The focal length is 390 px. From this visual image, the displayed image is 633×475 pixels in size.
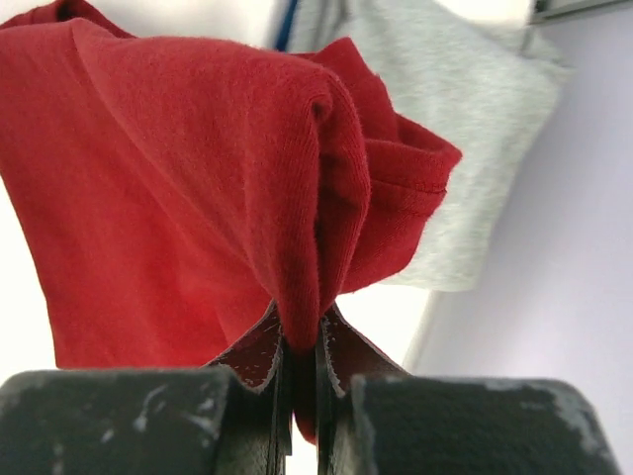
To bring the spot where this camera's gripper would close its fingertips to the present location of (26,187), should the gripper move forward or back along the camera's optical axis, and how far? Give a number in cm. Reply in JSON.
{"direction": "forward", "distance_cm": 6.5}

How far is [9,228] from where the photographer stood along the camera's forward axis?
25.1 cm

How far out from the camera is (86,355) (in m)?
0.25

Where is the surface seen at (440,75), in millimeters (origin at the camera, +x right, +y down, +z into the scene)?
(87, -115, 269)

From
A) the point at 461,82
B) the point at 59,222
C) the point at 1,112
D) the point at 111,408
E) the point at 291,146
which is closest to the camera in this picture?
the point at 111,408

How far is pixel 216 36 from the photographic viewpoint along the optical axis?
0.26 m

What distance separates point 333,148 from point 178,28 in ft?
0.73

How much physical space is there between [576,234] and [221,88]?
358mm

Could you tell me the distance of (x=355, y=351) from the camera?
0.08m

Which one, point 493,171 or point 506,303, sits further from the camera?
point 506,303

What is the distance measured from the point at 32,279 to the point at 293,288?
0.26m

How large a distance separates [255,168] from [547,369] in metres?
0.37

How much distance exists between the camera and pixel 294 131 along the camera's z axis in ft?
0.27

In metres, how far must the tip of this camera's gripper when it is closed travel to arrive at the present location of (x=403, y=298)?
0.28

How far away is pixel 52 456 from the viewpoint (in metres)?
0.03

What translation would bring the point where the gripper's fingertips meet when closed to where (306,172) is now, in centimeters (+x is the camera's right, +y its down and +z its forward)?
(0.1, -3.5, -6.3)

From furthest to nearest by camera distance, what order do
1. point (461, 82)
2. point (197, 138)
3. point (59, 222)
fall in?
point (461, 82) → point (59, 222) → point (197, 138)

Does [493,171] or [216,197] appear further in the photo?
[493,171]

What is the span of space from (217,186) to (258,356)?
0.06 meters

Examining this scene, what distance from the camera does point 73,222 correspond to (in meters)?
0.22

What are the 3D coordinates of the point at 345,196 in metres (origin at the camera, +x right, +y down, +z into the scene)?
(0.007, -0.011, 0.096)

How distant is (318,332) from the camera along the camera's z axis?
9.7 cm

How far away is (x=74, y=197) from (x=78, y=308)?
7.5cm

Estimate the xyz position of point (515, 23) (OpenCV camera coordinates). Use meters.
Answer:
(0.179, -0.195, 0.344)

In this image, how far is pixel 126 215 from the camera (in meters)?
0.21

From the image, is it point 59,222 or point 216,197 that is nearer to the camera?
point 216,197

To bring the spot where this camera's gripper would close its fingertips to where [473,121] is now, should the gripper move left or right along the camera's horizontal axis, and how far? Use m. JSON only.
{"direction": "right", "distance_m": 0.125}
